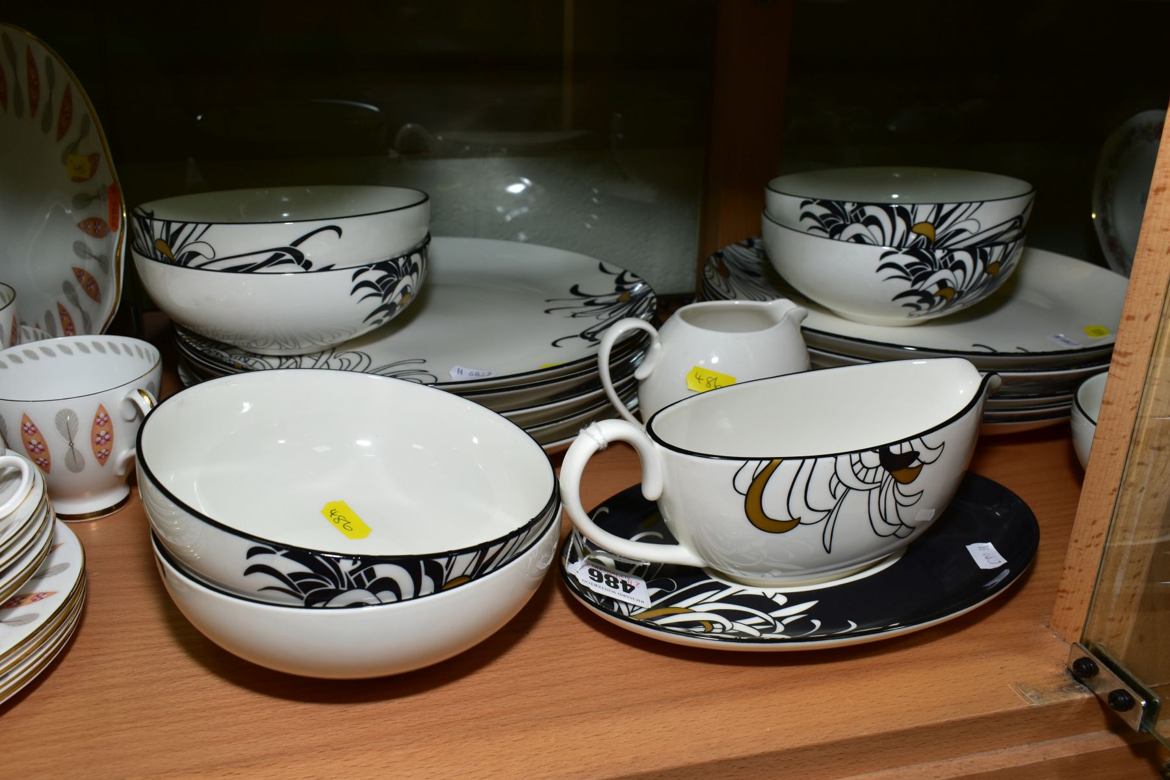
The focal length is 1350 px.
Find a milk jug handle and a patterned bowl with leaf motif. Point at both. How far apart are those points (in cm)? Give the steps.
Milk jug handle: at (641, 368), depth ≈ 60.7 cm
Patterned bowl with leaf motif: at (338, 488), depth ≈ 58.3 cm
Offset across the image ≈ 14.1 cm
Depth offset = 60.7 - 58.3 = 2.4 cm
Total distance = sqrt(offset across the image^2 + depth offset^2) = sqrt(14.1^2 + 2.4^2) = 14.3 cm
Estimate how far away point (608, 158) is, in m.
0.797
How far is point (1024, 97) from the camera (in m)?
0.817
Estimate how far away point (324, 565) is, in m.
0.453
